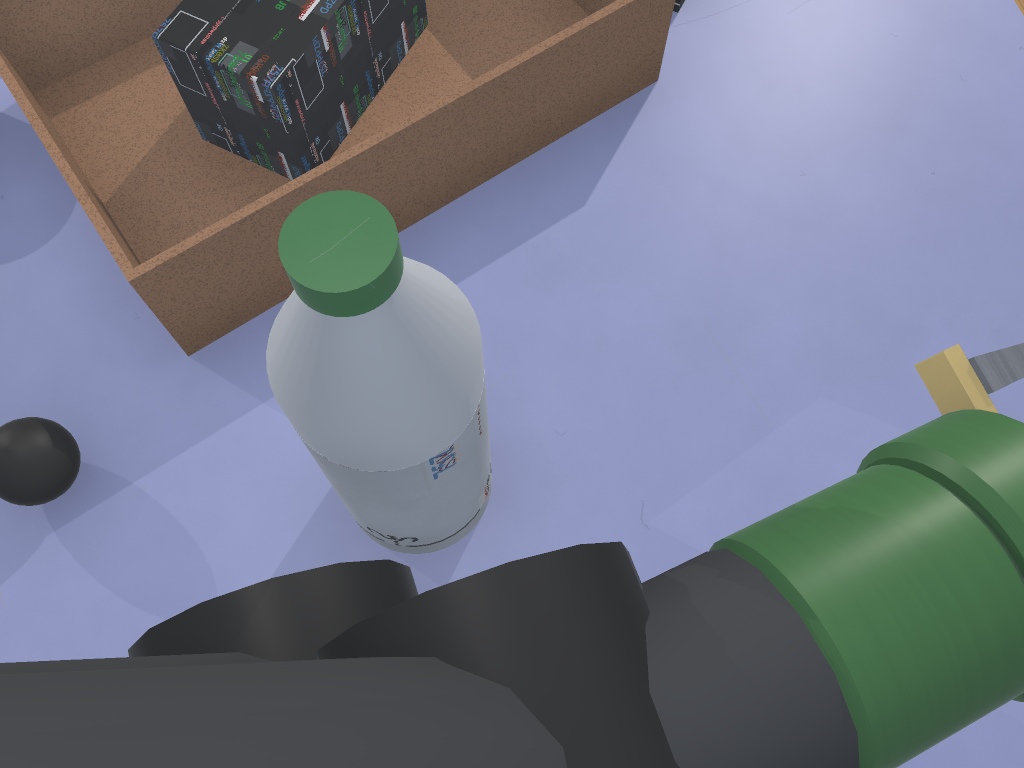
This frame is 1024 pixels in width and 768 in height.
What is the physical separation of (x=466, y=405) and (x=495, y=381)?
0.516 ft

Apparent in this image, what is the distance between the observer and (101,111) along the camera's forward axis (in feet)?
1.63

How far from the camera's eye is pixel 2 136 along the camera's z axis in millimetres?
494

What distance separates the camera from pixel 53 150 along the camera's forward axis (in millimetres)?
399

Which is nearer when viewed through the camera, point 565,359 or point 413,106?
point 565,359

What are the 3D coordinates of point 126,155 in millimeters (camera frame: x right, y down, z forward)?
(-210, -125, 486)

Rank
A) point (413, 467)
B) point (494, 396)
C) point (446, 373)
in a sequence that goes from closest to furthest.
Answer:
point (446, 373)
point (413, 467)
point (494, 396)

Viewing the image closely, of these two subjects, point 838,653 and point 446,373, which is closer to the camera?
point 838,653

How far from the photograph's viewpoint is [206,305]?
0.42 metres

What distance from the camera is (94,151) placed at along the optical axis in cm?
48.7

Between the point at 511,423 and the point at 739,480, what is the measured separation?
0.11 metres

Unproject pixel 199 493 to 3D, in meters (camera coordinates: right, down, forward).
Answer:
(-0.146, 0.051, 0.415)

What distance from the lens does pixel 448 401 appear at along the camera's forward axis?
0.27 meters

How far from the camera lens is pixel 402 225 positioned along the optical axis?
18.36 inches

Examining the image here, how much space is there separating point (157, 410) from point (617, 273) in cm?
23.9

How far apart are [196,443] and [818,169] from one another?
35.5cm

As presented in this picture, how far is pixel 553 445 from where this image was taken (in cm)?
42.4
